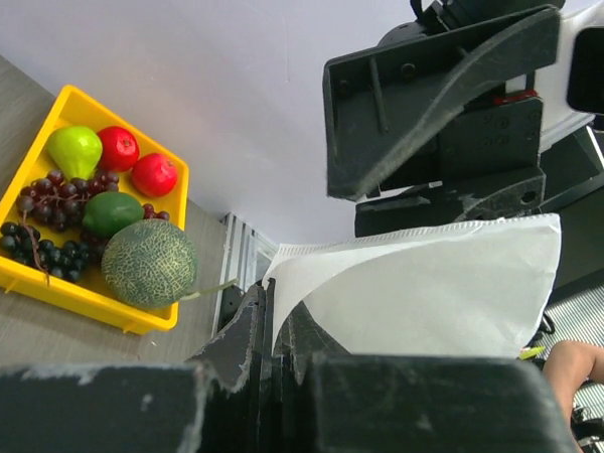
The yellow tray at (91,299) within 30 inches of the fingers' ends? Write 1 for yes and 0 for no.
1
The paper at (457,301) within 5 inches of the fingers' ends? Write 1 for yes and 0 for no.
1
